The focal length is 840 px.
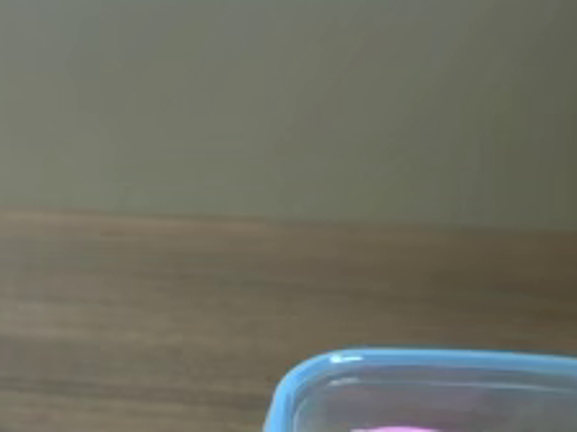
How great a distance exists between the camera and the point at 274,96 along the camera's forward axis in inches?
23.63

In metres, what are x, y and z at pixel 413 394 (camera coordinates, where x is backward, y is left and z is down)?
(-0.340, -0.051, 0.073)

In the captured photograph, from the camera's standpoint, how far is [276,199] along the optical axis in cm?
63.1

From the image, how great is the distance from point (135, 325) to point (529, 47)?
32.8cm

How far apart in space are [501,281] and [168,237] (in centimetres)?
23.3

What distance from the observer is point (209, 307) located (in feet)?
1.685

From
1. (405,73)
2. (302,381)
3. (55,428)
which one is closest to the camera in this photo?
(302,381)

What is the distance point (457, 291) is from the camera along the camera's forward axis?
54.8 cm

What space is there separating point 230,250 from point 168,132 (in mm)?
100

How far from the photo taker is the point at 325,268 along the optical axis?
1.869 ft

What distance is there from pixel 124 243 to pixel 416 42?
0.808 ft

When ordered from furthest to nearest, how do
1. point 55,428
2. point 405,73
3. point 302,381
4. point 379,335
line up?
point 405,73 > point 379,335 > point 55,428 > point 302,381

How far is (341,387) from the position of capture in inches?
13.14

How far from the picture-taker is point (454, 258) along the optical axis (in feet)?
1.943

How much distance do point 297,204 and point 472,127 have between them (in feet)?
0.457

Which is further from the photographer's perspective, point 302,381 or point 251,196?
point 251,196

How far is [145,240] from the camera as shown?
0.594 meters

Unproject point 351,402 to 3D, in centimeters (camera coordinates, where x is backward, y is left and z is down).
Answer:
(-33.6, -2.5, 7.5)

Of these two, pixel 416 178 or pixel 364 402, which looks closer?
pixel 364 402

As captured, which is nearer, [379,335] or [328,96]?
[379,335]

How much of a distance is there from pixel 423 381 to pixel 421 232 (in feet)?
0.985

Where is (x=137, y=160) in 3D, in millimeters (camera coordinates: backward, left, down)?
(-619, 112, -41)

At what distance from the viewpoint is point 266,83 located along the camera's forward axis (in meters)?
0.596
